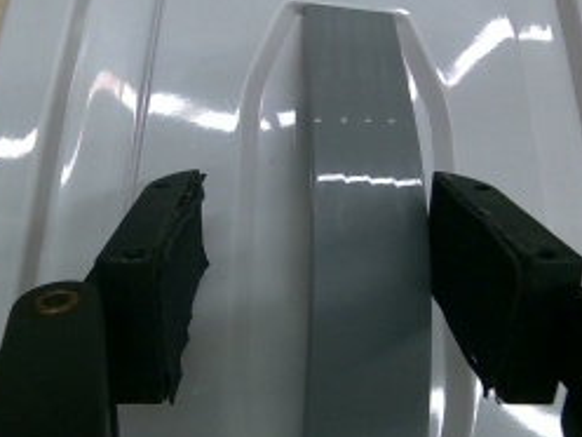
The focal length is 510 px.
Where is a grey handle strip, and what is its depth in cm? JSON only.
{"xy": [367, 428], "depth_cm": 8.8}
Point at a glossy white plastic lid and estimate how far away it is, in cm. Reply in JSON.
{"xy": [144, 78], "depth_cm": 13.6}
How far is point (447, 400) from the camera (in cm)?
12.3
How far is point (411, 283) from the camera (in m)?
0.094
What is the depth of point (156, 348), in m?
0.071
